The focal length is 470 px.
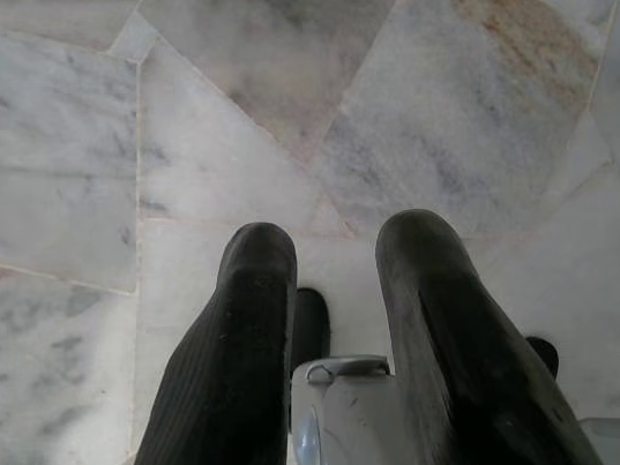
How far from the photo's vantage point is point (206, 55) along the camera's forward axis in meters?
0.64

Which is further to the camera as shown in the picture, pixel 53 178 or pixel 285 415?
pixel 53 178

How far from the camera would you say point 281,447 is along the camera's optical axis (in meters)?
0.08

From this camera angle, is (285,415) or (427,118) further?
(427,118)

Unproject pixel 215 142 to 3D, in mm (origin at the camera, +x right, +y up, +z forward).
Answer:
(-129, 123, 638)

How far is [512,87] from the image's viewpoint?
0.67m

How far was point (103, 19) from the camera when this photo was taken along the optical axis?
63.6cm

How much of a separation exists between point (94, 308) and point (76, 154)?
0.21 metres

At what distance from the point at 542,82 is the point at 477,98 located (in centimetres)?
10.1

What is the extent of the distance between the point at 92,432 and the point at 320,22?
0.64 meters

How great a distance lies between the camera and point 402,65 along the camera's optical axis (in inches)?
25.87

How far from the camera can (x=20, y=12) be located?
632mm

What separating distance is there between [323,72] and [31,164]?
420 mm

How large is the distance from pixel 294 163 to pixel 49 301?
0.38m

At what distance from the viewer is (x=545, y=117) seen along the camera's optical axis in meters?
0.67

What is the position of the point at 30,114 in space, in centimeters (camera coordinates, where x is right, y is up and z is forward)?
(-38.3, 16.1, 63.1)

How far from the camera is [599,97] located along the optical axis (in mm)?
679

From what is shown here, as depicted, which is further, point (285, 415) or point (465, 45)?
point (465, 45)

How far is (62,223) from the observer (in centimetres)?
63.1

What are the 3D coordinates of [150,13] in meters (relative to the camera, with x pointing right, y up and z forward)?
(-0.221, 0.305, 0.638)

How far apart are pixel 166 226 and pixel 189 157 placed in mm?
99
